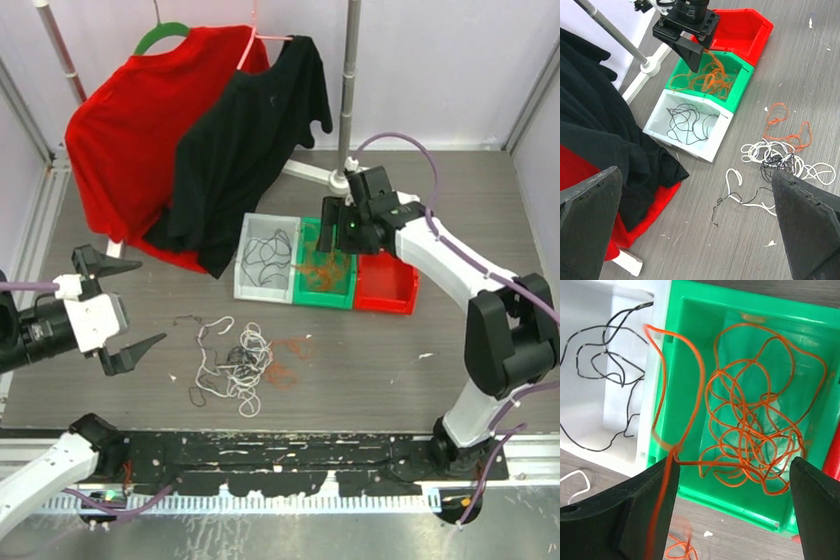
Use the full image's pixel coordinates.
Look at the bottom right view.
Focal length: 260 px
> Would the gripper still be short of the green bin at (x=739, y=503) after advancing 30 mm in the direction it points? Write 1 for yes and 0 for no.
0
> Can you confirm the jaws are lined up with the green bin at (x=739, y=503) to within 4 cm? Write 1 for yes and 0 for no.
0
